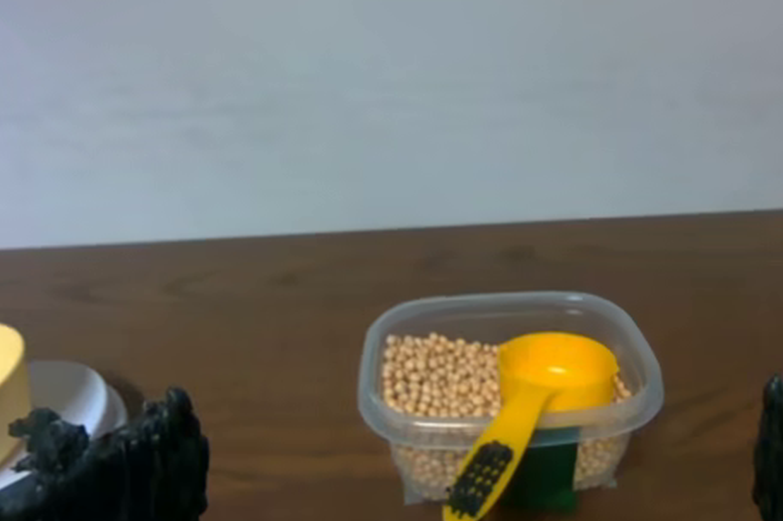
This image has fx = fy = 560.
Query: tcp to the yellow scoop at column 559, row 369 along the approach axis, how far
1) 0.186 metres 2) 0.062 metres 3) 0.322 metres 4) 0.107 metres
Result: 1
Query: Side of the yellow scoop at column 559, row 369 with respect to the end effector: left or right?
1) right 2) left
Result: 1
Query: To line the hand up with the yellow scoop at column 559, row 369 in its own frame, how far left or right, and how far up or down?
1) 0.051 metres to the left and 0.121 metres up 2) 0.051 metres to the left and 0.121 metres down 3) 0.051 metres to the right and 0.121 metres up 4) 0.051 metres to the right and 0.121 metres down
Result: 4
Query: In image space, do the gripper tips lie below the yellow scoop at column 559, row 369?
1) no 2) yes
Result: 2
